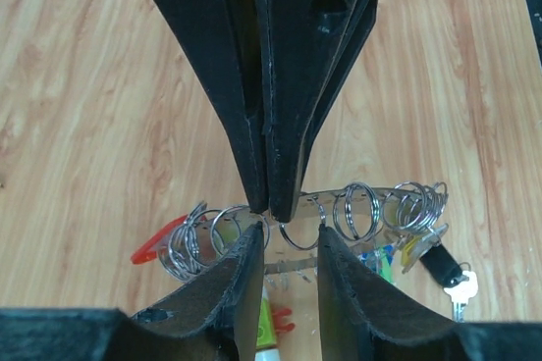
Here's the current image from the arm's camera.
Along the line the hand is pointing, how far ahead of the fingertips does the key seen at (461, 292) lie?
About 6.1 centimetres.
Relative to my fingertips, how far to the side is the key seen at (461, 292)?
13.1 centimetres to the right.
